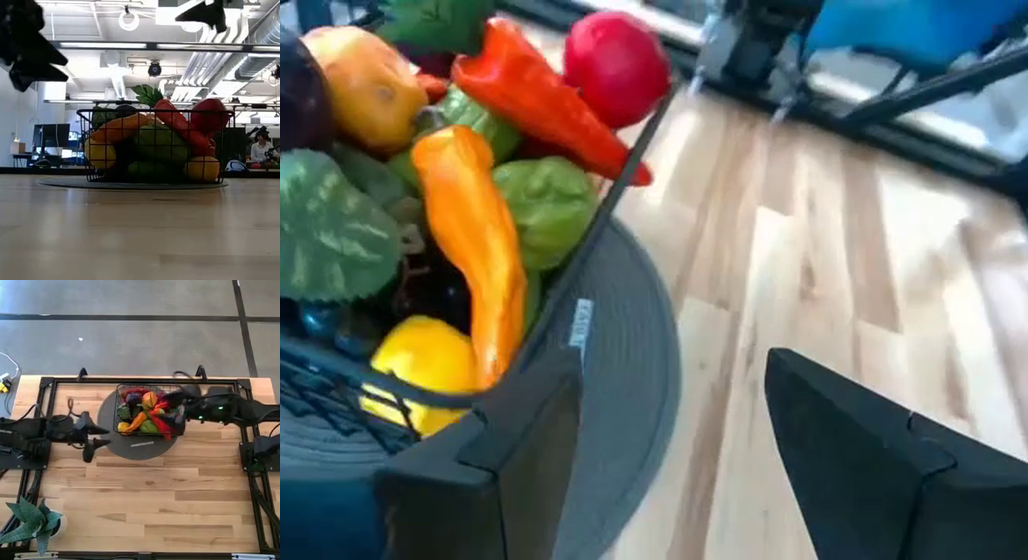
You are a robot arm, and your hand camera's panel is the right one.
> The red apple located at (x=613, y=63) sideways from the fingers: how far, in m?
left 0.024
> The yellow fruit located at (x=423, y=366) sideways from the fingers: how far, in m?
left 0.092
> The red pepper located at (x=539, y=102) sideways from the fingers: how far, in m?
left 0.058
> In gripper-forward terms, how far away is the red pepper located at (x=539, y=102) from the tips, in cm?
16.5
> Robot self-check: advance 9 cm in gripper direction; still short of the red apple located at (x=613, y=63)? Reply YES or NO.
YES
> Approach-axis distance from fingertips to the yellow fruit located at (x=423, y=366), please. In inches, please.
2.9
